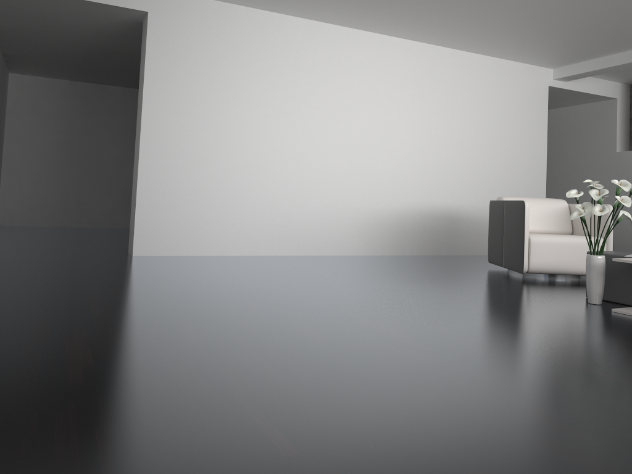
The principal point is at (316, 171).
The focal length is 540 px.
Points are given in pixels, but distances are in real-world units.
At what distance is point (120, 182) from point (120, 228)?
0.72 metres

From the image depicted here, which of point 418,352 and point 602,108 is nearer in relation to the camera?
point 418,352

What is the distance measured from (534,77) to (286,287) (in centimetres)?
516

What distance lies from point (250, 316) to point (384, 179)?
147 inches

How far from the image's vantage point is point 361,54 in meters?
6.05

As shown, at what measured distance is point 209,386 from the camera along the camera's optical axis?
5.41 feet

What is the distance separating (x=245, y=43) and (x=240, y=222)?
5.89ft

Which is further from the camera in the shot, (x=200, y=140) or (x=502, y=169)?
(x=502, y=169)

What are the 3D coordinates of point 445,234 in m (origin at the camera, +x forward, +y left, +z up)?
(6.49, -1.55, -0.75)

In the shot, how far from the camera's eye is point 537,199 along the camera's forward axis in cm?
521

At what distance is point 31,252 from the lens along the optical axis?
192 inches

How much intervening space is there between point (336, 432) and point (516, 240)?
3691mm

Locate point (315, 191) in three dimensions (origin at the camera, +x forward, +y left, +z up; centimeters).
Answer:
(576, 0, -20)

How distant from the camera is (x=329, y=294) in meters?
3.39

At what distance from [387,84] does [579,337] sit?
4.10 m

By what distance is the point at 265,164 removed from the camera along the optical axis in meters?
5.52

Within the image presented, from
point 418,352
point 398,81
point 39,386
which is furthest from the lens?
point 398,81

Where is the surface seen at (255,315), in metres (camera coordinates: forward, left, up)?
(2.67, 0.30, -0.71)

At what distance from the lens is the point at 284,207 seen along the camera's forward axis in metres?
5.60

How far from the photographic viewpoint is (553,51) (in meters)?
6.54

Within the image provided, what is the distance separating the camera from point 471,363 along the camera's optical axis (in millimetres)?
2021

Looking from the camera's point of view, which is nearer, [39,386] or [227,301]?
[39,386]

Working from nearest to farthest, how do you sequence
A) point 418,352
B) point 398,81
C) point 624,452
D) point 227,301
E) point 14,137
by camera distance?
1. point 624,452
2. point 418,352
3. point 227,301
4. point 398,81
5. point 14,137
